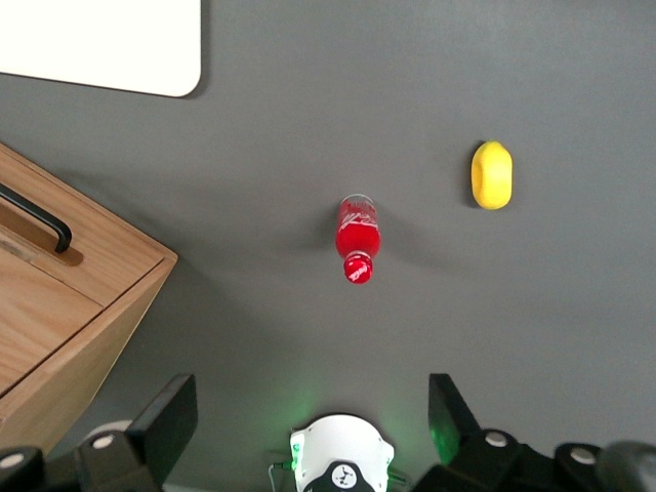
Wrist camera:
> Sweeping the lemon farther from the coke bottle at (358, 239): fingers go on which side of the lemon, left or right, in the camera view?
left
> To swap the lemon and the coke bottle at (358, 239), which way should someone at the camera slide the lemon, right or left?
left
